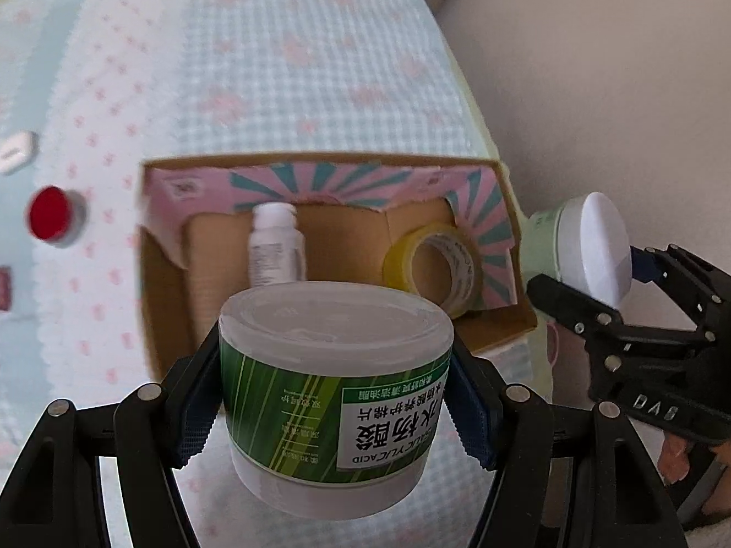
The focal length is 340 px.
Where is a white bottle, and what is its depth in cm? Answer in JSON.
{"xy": [276, 248], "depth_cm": 25.9}
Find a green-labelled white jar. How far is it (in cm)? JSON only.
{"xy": [334, 398], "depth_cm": 7.1}
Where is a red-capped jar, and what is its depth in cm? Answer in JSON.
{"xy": [54, 216], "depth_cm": 23.3}
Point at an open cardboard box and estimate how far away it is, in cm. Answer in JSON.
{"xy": [169, 299], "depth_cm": 23.2}
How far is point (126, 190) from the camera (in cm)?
27.5
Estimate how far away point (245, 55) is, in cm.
34.1
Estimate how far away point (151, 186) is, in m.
0.221
